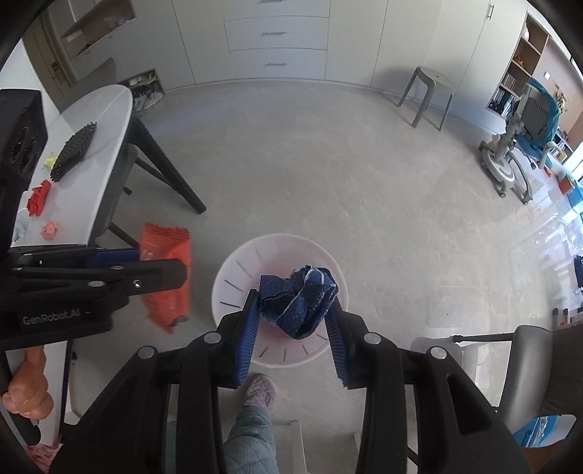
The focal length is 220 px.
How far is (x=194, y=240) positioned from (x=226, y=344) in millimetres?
1059

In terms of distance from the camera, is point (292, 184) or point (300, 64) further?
point (300, 64)

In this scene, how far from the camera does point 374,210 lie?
1.09 meters

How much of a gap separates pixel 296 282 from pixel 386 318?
0.93m

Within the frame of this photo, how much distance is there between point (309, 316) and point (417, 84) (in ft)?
7.03

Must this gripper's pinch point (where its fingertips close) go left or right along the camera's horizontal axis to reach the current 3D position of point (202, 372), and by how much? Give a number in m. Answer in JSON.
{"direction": "left", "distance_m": 0.031}

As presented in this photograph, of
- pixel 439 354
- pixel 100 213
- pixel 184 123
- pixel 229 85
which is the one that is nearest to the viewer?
pixel 439 354

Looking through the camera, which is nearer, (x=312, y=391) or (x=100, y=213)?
(x=100, y=213)

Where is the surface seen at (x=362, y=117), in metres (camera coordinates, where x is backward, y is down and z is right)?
(-1.403, -0.893, 0.517)

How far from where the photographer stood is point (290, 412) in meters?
0.73

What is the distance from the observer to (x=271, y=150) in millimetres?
1263

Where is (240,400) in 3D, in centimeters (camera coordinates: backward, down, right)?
(-74.9, 66.5, -21.3)

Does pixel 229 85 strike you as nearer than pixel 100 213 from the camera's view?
No

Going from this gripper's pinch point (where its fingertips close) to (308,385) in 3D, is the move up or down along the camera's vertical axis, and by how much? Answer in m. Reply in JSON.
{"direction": "down", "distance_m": 0.549}

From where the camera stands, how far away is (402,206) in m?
1.10

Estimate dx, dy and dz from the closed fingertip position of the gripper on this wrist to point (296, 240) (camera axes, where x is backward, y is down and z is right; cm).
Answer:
(-32.0, -3.7, 1.0)

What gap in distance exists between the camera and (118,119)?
0.31 metres

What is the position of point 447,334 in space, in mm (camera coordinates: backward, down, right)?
(-829, 450, 755)

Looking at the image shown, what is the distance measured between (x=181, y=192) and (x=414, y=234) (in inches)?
44.73

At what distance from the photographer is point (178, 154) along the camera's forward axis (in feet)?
4.25

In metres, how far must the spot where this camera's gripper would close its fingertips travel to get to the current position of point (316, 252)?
0.33

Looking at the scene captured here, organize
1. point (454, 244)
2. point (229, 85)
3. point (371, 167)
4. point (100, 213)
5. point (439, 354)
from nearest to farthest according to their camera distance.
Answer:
point (439, 354) → point (100, 213) → point (454, 244) → point (371, 167) → point (229, 85)

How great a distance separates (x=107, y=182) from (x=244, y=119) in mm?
1393

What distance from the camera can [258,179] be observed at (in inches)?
46.22

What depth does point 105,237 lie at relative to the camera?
1061mm

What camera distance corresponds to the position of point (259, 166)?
121.3cm

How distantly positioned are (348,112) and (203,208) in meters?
1.21
